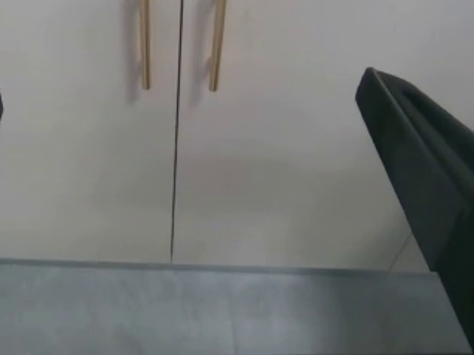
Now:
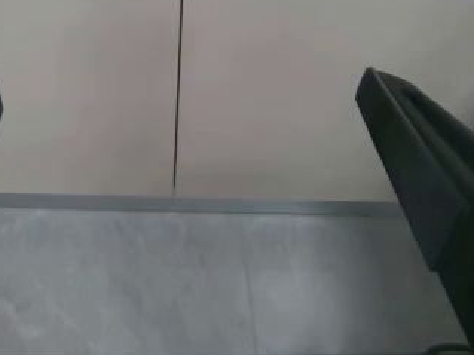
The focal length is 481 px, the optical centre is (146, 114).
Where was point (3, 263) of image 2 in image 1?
[28, 317]
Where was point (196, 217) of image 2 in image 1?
[192, 274]
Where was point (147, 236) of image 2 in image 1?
[150, 292]
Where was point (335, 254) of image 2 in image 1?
[310, 308]
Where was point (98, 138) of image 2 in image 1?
[109, 223]
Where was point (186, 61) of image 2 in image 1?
[181, 172]
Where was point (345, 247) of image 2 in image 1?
[319, 301]
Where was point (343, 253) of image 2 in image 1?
[317, 307]
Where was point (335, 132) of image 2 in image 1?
[305, 219]
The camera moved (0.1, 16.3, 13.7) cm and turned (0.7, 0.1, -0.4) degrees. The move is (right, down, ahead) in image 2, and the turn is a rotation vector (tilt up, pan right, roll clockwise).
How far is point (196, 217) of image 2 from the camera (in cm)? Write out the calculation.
Match in image 1: (192, 274)
Lens distortion: small
With the camera's turn undone = (192, 274) rotated by (-0.7, -0.1, 0.4) degrees = (190, 281)
Shift in y = 281 - 217 = 64 px
Pixels from centre = 281 - 114 = 167 px
Depth = (focal length · move down - pixels from centre · move ahead) / shift = (481 · 16.3 - 167 · 13.7) / 64 = (7840.3 - 2287.9) / 64 = 5552.4 / 64 = 86.8 cm
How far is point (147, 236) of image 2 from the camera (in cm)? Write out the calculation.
Match in image 1: (150, 292)
Lens distortion: small
With the camera's turn undone = (150, 292) rotated by (-0.7, -0.1, 0.4) degrees = (148, 299)
Shift in y = 299 - 236 = 63 px
Pixels from centre = 299 - 114 = 185 px
Depth = (focal length · move down - pixels from centre · move ahead) / shift = (481 · 16.3 - 185 · 13.7) / 63 = (7840.3 - 2534.5) / 63 = 5305.8 / 63 = 84.2 cm
